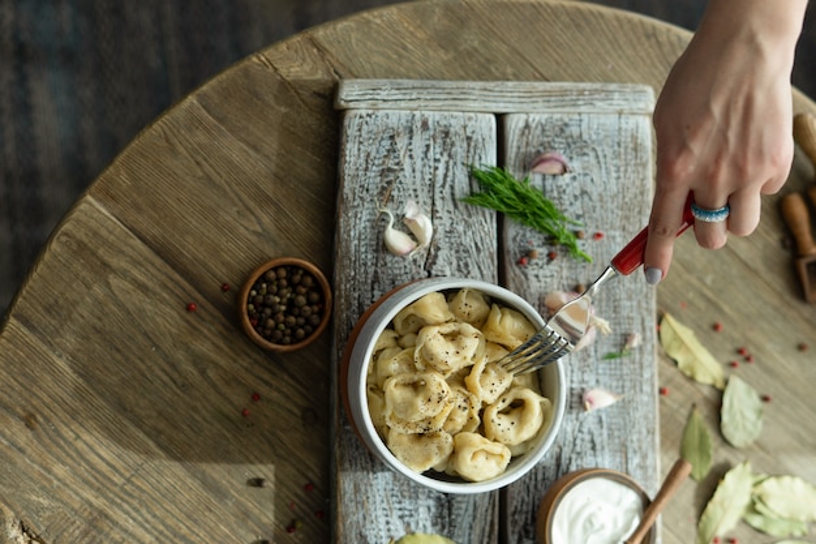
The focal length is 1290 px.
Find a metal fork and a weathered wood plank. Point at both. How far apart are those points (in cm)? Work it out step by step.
Metal fork: at (576, 312), depth: about 78.2 cm
Weathered wood plank: at (492, 95), depth: about 82.1 cm
Gap in the image plane: about 14.5 cm
Depth gap = 82.1 - 78.2 = 3.9 cm
Total distance = sqrt(gap in the image plane^2 + depth gap^2) = sqrt(14.5^2 + 3.9^2) = 15.0 cm
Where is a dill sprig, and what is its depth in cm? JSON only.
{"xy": [524, 206], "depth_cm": 81.3}
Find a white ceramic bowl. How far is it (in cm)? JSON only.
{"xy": [364, 356], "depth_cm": 73.9}
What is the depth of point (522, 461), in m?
0.751
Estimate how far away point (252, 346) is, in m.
0.810
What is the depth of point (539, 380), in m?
0.772
